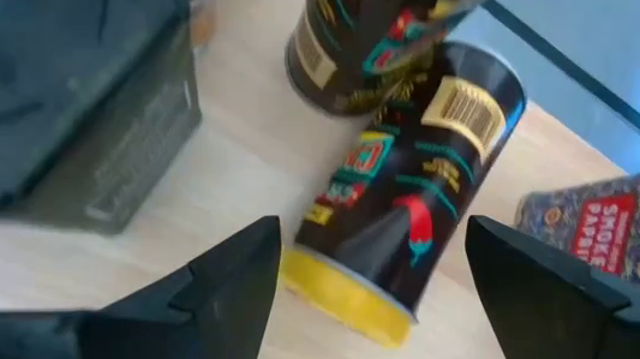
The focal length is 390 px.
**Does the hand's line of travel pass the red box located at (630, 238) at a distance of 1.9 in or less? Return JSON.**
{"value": false}

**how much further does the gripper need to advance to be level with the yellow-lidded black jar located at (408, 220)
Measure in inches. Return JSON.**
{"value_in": 0.6}

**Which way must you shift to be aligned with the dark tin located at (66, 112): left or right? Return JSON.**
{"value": "left"}

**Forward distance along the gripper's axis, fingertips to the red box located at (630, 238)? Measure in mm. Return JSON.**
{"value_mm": 18}

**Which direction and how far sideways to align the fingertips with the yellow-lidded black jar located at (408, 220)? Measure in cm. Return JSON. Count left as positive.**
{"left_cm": -1.1}

